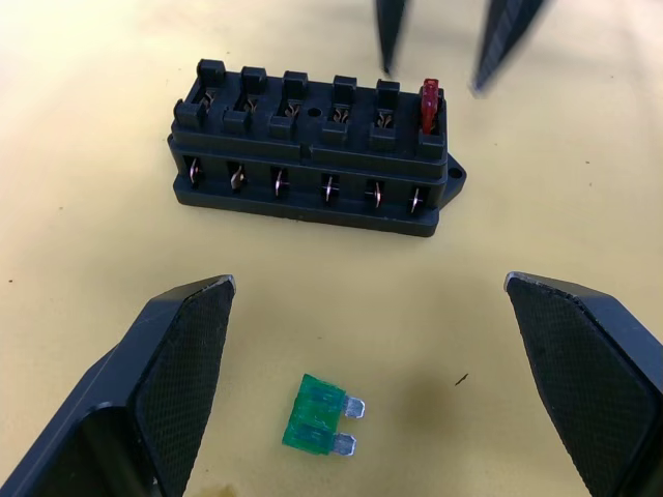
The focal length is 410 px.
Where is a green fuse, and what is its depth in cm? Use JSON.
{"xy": [319, 417], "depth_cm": 10.5}
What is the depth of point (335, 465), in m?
0.103
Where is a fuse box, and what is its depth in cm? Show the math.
Position in the image: (316, 155)
Edges: (171, 124), (456, 162)
Size in the image = sqrt((456 - 171)^2 + (162 - 124)^2) = 288 px
Physical size ≈ 10.1 cm
Distance from the camera = focal length * physical size / size in the image = 410 * 10.1 / 288 = 14.4 cm
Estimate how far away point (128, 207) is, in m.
0.150
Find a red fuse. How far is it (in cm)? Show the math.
Position in the image: (430, 101)
Edges: (429, 79), (429, 134)
Size in the image = 134 - 79 = 55 px
Physical size ≈ 1.6 cm
Distance from the camera = focal length * physical size / size in the image = 410 * 1.6 / 55 = 11.9 cm
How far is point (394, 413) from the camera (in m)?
0.109
